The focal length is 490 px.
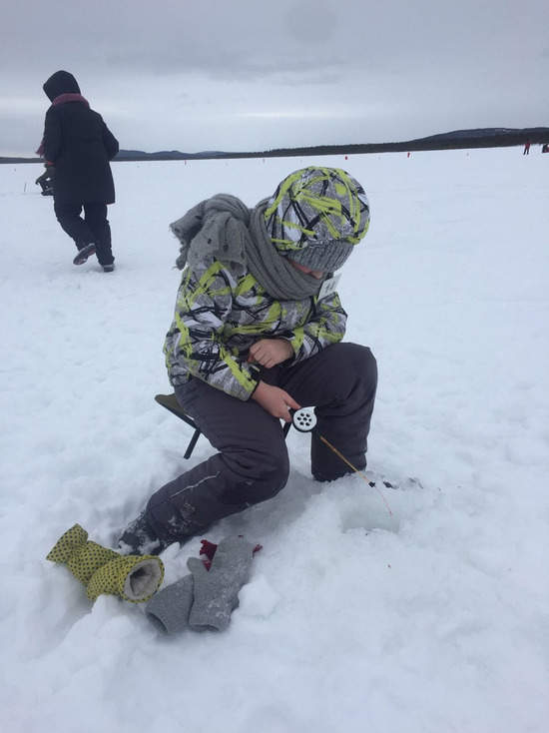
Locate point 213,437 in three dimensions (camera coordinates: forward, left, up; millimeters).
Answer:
(1868, 235, -273)

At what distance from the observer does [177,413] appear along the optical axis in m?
2.14

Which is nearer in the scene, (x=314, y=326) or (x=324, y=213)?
(x=324, y=213)

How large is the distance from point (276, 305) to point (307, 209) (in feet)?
1.42

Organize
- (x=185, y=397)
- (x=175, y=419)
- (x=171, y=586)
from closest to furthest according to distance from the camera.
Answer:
(x=171, y=586)
(x=185, y=397)
(x=175, y=419)

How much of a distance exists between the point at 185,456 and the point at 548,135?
2831 inches

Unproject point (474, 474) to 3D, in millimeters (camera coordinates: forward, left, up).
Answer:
(2301, -944, -511)

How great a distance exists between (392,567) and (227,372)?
3.03 feet

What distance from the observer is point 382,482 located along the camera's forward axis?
2.19 metres

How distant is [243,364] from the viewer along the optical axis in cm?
194

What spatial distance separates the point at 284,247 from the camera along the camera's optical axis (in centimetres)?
180

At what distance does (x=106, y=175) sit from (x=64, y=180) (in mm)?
483

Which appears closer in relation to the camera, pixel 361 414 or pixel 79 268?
pixel 361 414

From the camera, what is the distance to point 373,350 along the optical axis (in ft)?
12.5

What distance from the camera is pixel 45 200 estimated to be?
13.2m

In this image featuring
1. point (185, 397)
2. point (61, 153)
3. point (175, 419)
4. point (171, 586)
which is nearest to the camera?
point (171, 586)

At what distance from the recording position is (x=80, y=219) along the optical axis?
5.86 metres

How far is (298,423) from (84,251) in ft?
15.3

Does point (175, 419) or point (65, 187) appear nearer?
point (175, 419)

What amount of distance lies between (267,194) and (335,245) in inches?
479

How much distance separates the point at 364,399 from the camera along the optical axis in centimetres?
210

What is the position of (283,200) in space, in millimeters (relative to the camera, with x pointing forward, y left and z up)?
(1770, -34, 603)

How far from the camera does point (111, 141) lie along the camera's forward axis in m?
5.84
